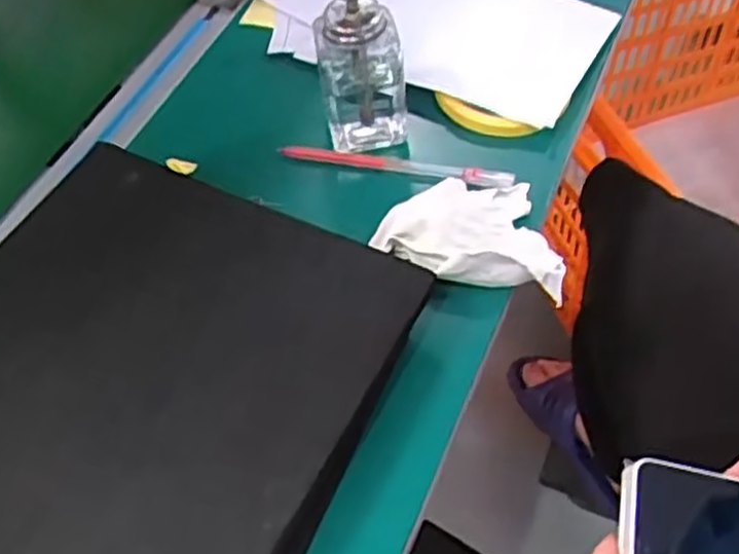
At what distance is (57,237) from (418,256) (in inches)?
8.63

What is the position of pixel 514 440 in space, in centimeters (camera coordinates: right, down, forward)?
(22.0, 24.8, 120.3)

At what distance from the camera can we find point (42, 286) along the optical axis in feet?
1.49

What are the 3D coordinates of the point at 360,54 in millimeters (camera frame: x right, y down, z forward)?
(-6, -138, 488)

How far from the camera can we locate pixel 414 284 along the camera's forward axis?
43.3cm

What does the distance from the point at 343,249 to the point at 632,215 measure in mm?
279

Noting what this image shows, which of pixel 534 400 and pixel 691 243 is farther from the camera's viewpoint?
pixel 534 400

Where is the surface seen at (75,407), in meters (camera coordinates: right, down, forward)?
(-0.152, 0.068, 0.405)

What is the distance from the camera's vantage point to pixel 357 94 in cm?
52.0

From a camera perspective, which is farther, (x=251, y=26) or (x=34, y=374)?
(x=251, y=26)

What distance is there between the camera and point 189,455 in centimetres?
38.5

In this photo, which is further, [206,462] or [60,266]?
[60,266]

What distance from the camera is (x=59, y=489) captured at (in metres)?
0.38

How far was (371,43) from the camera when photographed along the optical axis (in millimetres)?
483

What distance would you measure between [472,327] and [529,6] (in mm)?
368

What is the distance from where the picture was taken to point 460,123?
0.56 metres

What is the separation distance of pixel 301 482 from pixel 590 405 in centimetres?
26.4

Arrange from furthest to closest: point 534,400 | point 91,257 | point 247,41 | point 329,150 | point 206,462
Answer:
1. point 534,400
2. point 247,41
3. point 329,150
4. point 91,257
5. point 206,462

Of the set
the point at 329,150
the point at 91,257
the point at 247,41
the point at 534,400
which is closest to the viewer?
the point at 91,257

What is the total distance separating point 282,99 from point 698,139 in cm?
92.0

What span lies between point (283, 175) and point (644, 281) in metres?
0.28

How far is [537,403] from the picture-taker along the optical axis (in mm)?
1036

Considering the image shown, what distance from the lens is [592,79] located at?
1.825 feet
